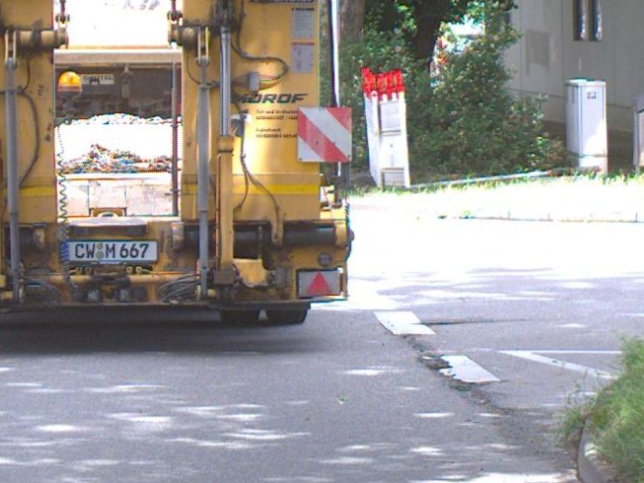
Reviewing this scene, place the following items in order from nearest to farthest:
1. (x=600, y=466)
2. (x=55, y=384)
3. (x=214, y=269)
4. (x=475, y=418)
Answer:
(x=600, y=466) < (x=475, y=418) < (x=55, y=384) < (x=214, y=269)

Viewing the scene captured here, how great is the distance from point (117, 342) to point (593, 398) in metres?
3.81

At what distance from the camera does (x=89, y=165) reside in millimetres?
21038

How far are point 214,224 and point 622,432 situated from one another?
473 centimetres

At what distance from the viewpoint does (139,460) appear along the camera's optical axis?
13261 millimetres

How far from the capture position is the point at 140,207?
17.9 meters

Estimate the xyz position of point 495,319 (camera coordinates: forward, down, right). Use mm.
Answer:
(20289, 462, 1035)

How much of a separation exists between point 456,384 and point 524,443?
2.62 meters

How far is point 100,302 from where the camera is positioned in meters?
17.5

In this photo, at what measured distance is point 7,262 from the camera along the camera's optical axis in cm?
1742

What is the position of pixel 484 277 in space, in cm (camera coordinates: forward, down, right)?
(2456, 26, 117)

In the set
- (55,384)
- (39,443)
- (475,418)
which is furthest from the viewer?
(55,384)

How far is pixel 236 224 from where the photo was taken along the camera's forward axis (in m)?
17.3

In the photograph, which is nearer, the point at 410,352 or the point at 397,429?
the point at 397,429

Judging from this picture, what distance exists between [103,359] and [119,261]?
0.67 metres

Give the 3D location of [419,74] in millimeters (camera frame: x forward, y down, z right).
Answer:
(39886, -1954, 1148)

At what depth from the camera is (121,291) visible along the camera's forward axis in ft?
57.3

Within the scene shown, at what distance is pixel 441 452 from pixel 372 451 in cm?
28

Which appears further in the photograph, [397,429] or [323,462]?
[397,429]

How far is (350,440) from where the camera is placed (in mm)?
14041

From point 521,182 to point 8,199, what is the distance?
1826 centimetres

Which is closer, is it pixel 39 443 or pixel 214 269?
pixel 39 443

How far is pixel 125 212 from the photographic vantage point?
17.8 meters
